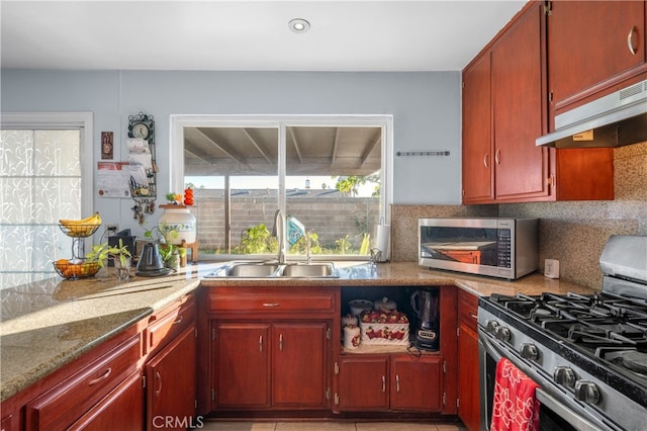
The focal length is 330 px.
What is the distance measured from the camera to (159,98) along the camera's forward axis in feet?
8.13

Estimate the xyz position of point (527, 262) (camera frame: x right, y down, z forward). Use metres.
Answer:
(1.15, 0.27, 1.86)

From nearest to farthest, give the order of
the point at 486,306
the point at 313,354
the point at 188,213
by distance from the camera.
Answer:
the point at 486,306 < the point at 313,354 < the point at 188,213

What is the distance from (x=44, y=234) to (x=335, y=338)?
232 centimetres

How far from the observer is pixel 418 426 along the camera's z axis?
1.90 meters

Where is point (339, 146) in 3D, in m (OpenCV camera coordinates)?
(0.12, -0.55, 2.63)

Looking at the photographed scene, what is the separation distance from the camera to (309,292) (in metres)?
1.87

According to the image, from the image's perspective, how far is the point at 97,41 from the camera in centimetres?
206

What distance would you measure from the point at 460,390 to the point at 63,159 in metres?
3.15

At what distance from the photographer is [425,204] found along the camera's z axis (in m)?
2.52

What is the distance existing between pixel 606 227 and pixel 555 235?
1.06 feet

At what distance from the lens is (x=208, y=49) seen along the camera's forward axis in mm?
2143

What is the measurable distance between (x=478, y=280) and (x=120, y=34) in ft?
8.31

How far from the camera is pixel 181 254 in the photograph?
2.22 meters

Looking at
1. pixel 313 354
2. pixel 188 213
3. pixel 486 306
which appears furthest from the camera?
pixel 188 213

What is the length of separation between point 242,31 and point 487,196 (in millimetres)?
1805

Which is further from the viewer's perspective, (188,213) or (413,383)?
(188,213)

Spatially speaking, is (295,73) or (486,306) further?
(295,73)

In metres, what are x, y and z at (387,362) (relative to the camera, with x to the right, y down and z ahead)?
(0.37, 0.85, 1.90)

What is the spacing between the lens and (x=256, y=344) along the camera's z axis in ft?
6.16

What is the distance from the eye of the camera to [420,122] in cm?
252

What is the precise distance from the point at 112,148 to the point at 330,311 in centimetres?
200

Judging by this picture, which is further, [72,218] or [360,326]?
[72,218]
